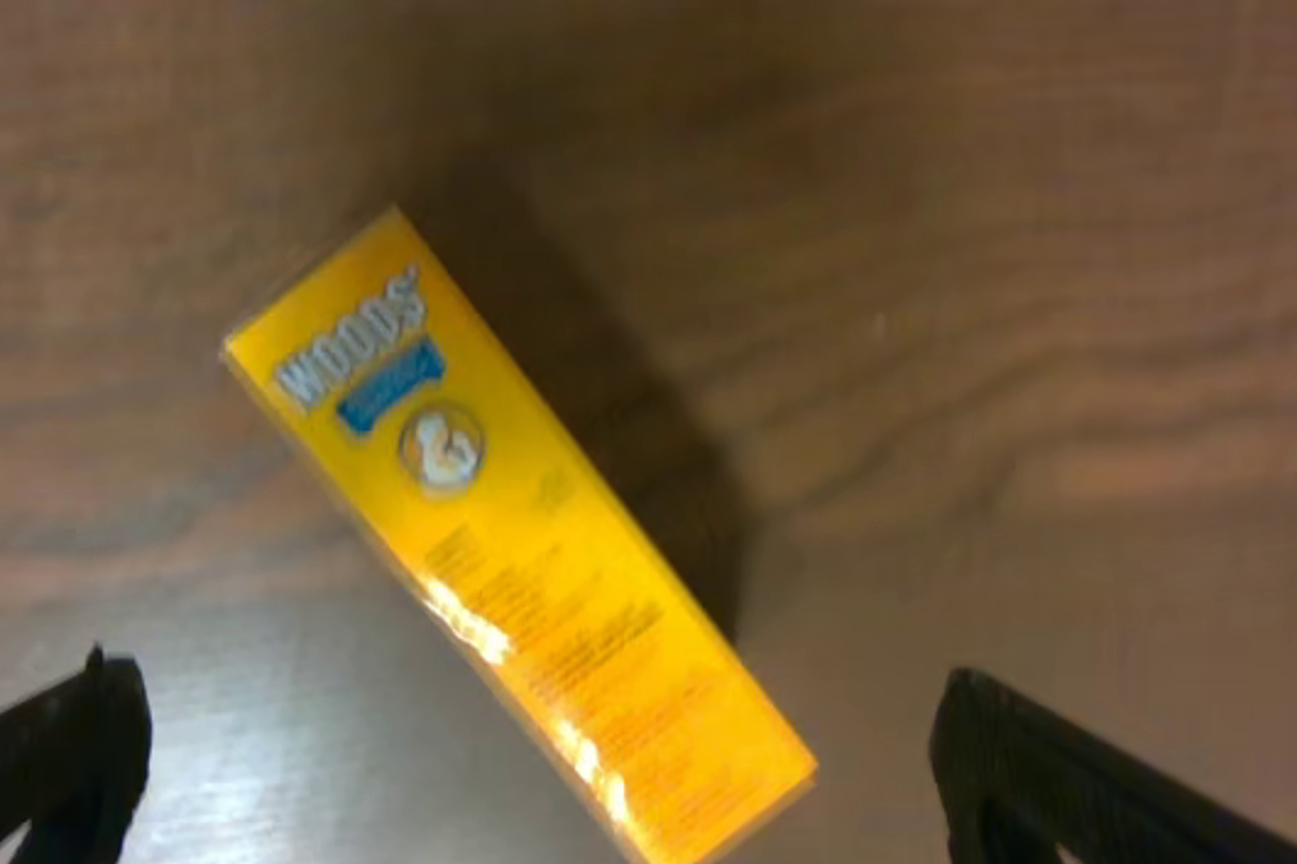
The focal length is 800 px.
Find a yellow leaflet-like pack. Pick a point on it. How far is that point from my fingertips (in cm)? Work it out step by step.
Where the fingertips would meet: at (536, 728), depth ≈ 9.5 cm
Yellow leaflet-like pack: at (368, 358), depth ≈ 14.7 cm
Ahead = object depth − fingertip depth = 14.7 − 9.5 = 5.2 cm
Right of the fingertips ≈ -3.1 cm
Down from the fingertips ≈ -4.9 cm
Total distance = √(ahead² + right² + down²) = √(5.2² + (-3.1)² + (-4.9)²) = 7.8 cm
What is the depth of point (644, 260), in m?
0.21
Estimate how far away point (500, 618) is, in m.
0.15
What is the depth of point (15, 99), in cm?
19.0
